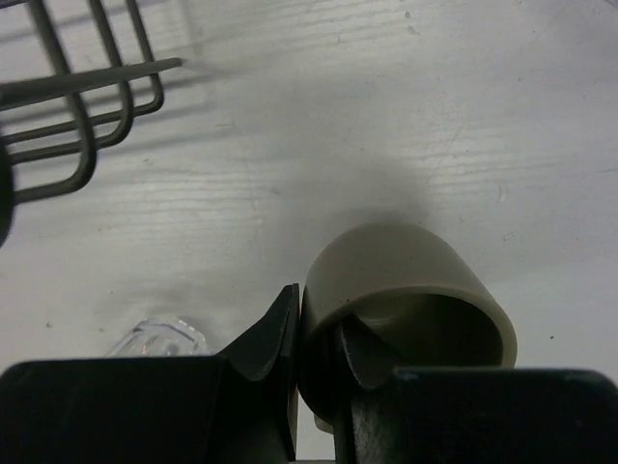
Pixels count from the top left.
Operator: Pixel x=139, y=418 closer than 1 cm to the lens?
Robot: no
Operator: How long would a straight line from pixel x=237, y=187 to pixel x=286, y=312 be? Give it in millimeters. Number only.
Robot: 78
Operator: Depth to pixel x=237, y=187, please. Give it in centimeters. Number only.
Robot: 17.2
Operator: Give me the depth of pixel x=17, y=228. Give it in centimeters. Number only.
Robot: 19.2
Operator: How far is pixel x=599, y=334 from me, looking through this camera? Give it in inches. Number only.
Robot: 7.3
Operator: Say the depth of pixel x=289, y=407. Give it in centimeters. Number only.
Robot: 8.6
